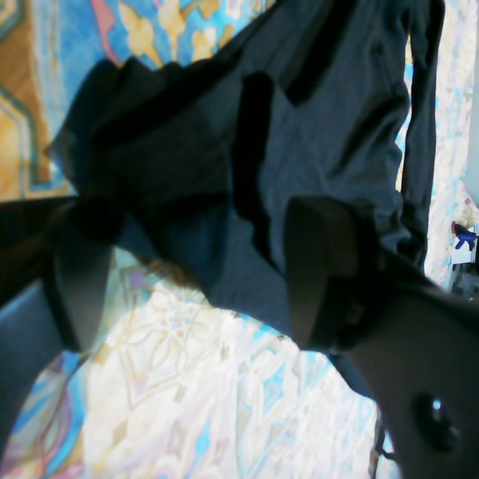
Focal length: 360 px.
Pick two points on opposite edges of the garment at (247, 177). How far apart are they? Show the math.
Real size ≈ 13.3 cm
Opposite edges: (247, 27), (247, 314)
Apparent size = 314 − 27 = 287 px
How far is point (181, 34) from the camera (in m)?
0.130
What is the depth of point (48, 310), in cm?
7.8
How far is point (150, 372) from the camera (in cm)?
14.4
